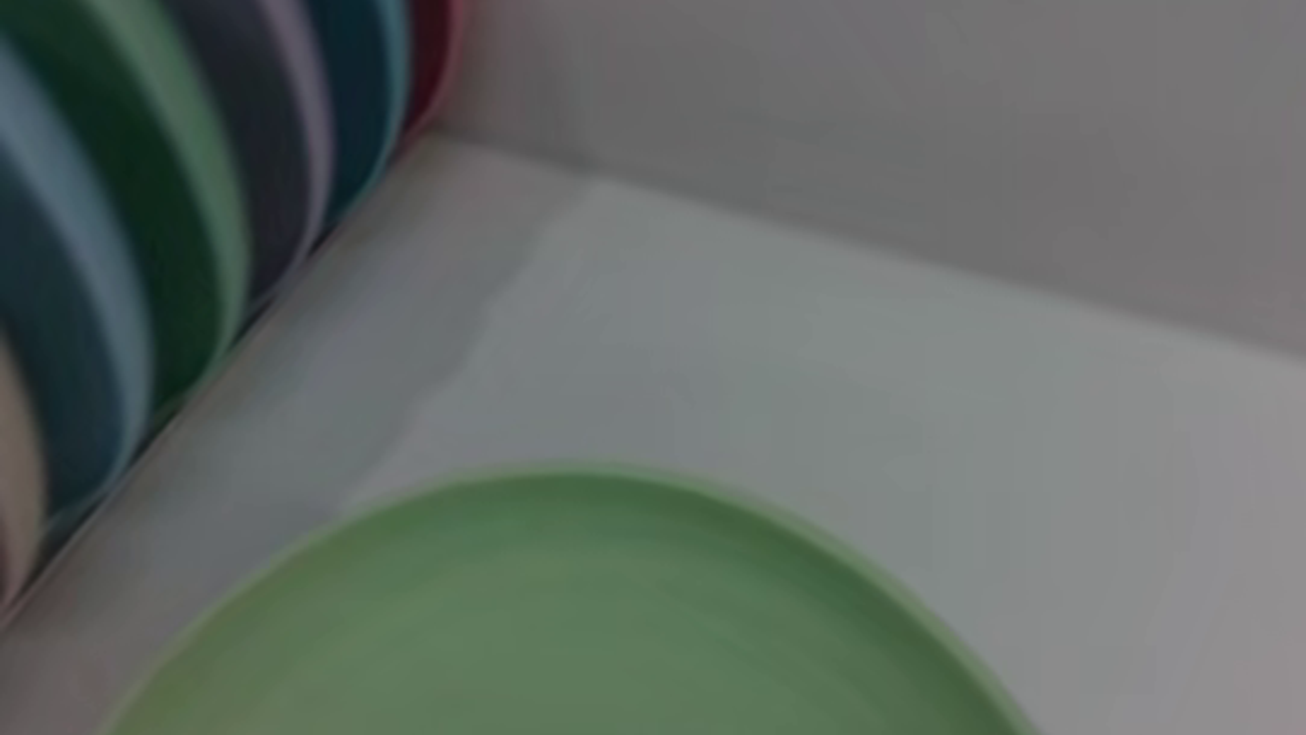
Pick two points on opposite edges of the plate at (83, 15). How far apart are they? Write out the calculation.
True span: about 2.7 cm
Edge pixels: (62, 115), (191, 60)
Span in pixels = sqrt((191 - 62)^2 + (115 - 60)^2) = 140 px
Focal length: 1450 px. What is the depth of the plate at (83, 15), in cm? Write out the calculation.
Distance = focal length * true span / span in pixels = 1450 * 2.7 / 140 = 28.0 cm
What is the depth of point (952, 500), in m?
0.387
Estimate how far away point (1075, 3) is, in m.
0.336
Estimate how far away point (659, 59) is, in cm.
39.6
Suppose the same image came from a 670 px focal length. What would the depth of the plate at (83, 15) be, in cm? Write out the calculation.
Distance = focal length * true span / span in pixels = 670 * 2.7 / 140 = 12.9 cm
